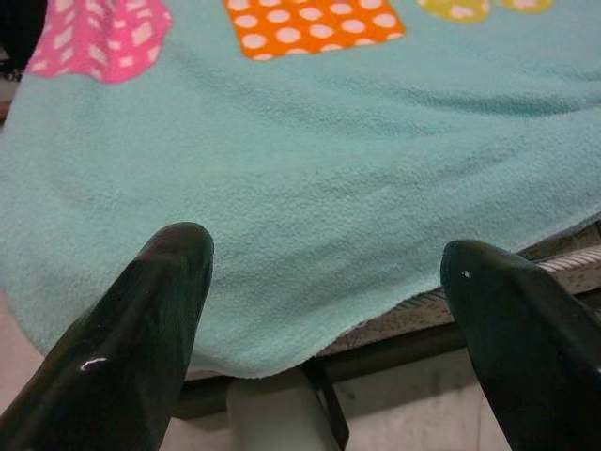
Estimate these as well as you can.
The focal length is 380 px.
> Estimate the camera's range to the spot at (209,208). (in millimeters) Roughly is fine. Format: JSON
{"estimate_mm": 216}
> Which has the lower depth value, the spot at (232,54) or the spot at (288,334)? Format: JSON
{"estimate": "spot at (288,334)"}
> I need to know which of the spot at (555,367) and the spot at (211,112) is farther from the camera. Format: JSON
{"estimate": "spot at (211,112)"}
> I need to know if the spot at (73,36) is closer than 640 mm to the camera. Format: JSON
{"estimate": true}
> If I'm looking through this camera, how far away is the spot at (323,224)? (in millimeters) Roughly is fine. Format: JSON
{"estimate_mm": 215}
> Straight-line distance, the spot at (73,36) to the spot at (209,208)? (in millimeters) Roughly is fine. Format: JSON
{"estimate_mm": 187}
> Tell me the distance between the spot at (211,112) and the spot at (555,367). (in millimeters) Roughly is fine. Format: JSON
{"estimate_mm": 245}
